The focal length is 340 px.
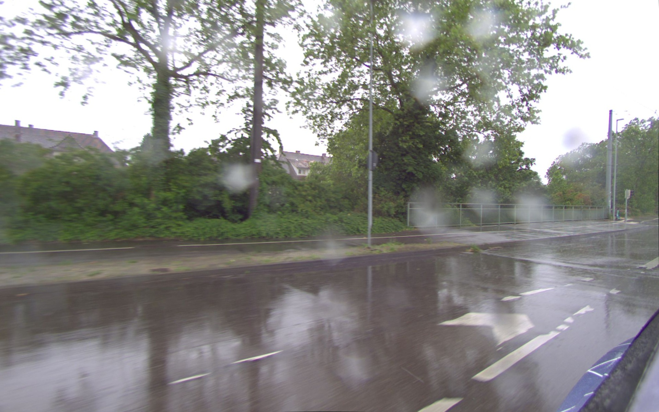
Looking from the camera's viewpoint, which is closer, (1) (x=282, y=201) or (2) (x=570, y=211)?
(1) (x=282, y=201)

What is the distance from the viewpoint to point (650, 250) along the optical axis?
1145cm

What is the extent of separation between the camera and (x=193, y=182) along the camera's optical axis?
1223cm

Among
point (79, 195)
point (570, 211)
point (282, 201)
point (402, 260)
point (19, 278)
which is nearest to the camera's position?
point (19, 278)

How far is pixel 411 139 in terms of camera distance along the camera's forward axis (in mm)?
16963

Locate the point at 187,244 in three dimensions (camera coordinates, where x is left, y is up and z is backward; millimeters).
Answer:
(4088, -1225, -10134)

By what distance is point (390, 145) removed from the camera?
17.8 m

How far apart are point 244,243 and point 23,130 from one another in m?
49.2

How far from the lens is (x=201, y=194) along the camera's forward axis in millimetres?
12391

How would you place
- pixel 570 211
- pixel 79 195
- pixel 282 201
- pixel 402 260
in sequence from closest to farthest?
pixel 402 260
pixel 79 195
pixel 282 201
pixel 570 211

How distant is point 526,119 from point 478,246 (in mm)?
6769

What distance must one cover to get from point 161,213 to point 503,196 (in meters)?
31.0

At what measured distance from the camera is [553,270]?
316 inches

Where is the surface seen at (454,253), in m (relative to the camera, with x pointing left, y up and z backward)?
(-4.23, -1.62, -11.13)

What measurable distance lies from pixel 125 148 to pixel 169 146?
5.03 ft

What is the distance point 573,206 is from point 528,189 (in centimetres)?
411

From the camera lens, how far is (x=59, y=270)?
22.1 feet

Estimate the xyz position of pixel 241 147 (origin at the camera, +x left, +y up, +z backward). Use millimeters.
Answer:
(3481, 2194, -14231)

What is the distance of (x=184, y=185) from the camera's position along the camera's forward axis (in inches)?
462

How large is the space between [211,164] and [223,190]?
140 cm

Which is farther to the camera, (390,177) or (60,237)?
(390,177)

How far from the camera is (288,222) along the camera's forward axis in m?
13.3

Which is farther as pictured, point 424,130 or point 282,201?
point 424,130
